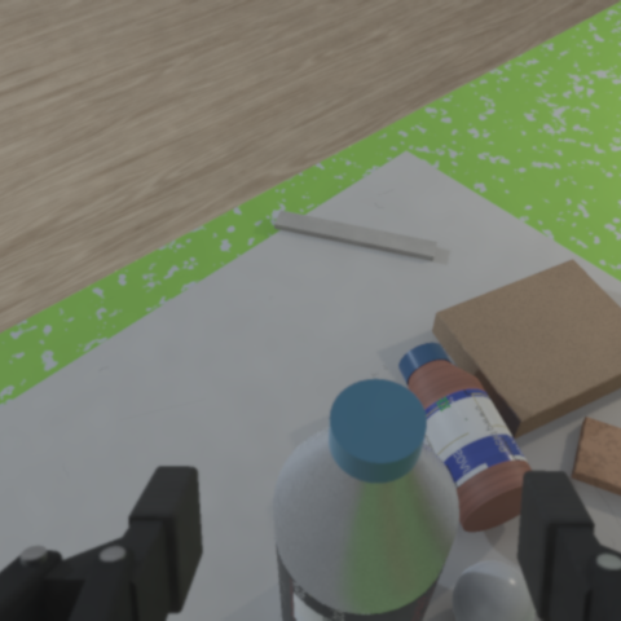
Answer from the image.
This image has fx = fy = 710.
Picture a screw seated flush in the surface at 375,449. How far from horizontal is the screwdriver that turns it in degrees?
90
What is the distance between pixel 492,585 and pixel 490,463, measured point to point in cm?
6
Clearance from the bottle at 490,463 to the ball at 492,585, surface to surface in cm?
2
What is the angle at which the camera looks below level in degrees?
50
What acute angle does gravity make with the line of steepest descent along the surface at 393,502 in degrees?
30
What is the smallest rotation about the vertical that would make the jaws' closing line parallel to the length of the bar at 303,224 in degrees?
13
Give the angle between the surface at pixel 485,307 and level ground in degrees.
0
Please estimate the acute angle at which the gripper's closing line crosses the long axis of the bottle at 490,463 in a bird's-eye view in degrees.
68
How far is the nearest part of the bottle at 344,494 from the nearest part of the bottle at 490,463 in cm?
4
